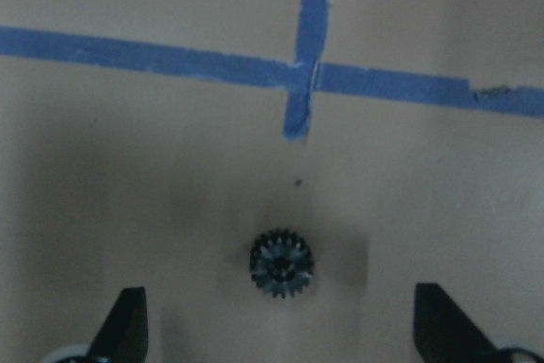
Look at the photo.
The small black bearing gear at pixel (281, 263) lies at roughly 0.157 meters from the camera.
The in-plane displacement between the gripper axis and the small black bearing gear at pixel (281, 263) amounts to 0.001 meters to the right and 0.012 meters up.
